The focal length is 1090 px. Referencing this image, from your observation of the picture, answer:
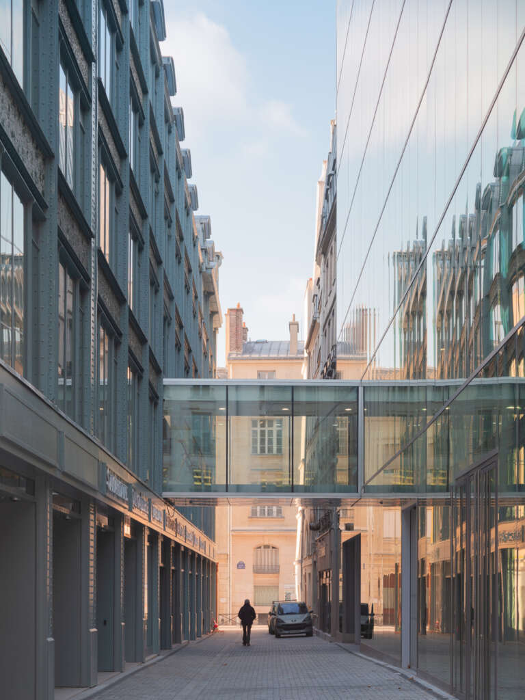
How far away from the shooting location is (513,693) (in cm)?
1048

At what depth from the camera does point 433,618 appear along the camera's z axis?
55.8 ft

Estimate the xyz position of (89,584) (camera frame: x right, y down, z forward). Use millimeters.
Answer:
(-2826, 3819, 17734)

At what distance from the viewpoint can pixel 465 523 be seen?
548 inches

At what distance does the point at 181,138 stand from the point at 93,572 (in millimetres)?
25222

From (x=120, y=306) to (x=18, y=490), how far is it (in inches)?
381

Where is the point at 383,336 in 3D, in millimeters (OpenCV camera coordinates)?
(2656, -292, 23797)

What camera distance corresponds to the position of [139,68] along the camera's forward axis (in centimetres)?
2639

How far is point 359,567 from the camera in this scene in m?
30.8

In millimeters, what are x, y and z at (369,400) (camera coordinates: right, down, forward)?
(2672, 1272, 27156)

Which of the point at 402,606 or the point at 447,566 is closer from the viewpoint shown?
the point at 447,566

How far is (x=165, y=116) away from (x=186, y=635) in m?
18.1

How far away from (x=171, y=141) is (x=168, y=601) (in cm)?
1502

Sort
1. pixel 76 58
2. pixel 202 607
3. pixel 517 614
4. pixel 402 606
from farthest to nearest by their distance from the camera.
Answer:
pixel 202 607
pixel 402 606
pixel 76 58
pixel 517 614

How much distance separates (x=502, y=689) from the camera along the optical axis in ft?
36.2

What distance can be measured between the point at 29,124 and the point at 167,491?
16.9 m

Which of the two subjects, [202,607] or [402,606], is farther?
[202,607]

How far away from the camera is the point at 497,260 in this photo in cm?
1173

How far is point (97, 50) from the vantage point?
19266 mm

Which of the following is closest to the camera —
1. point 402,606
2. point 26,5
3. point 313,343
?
point 26,5

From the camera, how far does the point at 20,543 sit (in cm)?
1394

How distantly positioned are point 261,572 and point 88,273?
196ft

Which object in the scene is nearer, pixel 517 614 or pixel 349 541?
pixel 517 614
